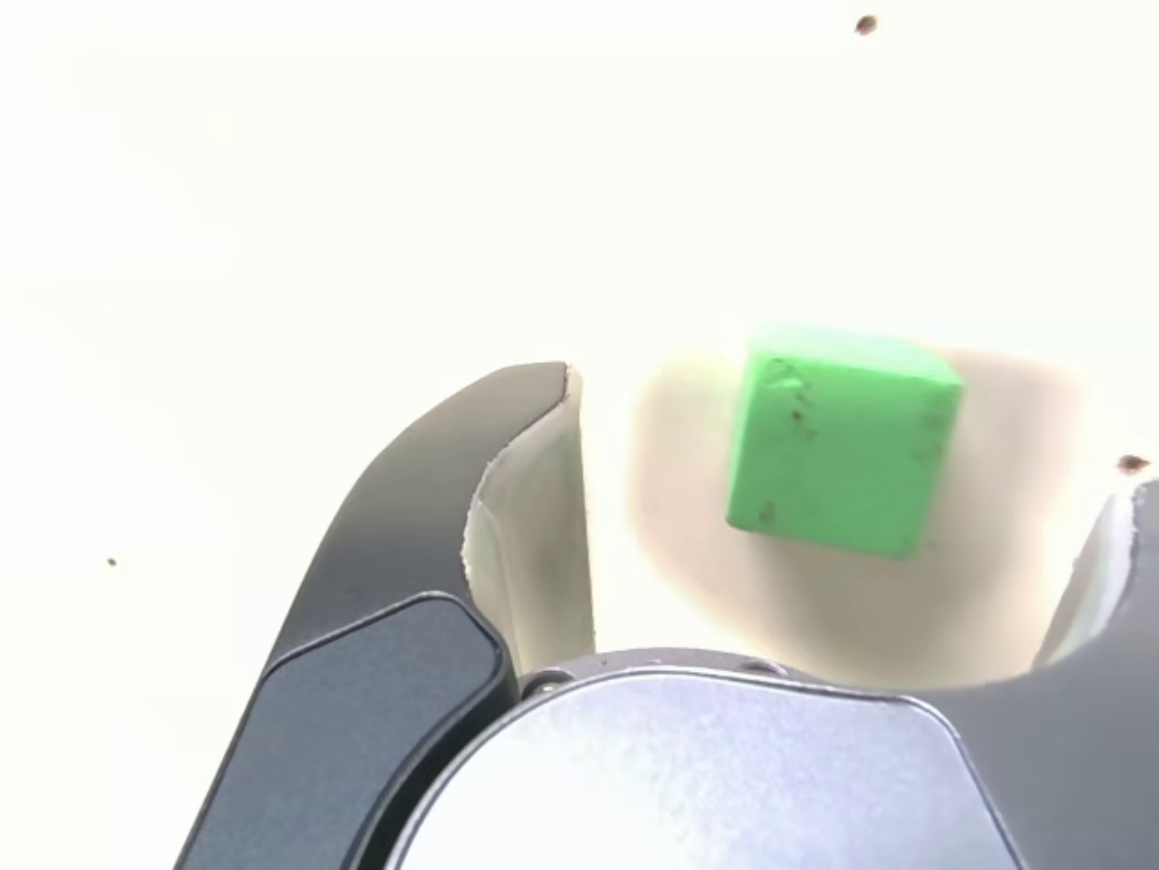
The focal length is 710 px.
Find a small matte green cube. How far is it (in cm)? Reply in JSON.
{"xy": [846, 415], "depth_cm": 14.7}
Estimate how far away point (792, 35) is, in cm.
15.5
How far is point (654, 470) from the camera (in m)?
0.20
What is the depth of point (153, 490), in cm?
24.3
